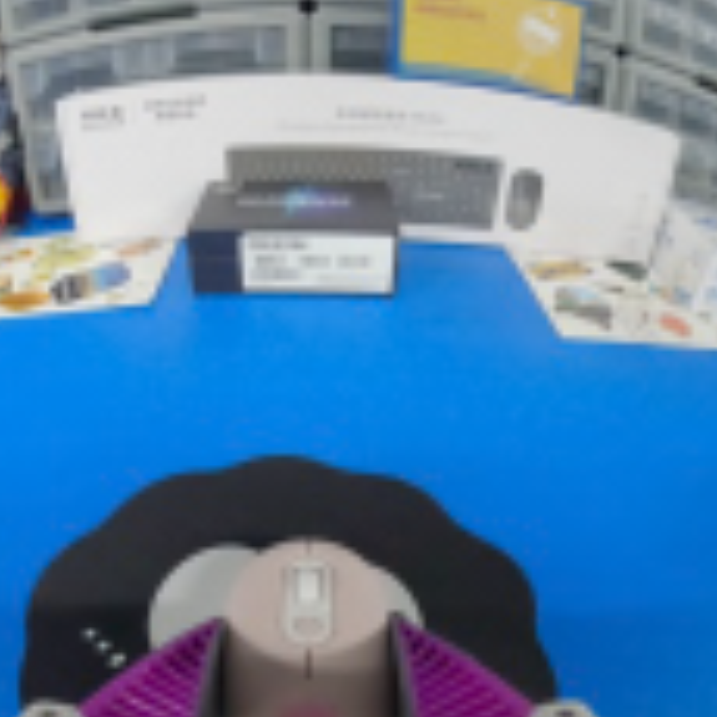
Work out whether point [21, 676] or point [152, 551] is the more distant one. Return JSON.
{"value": "point [152, 551]"}
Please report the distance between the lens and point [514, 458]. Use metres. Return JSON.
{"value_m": 0.279}
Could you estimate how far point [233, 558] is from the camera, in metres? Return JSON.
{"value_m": 0.217}
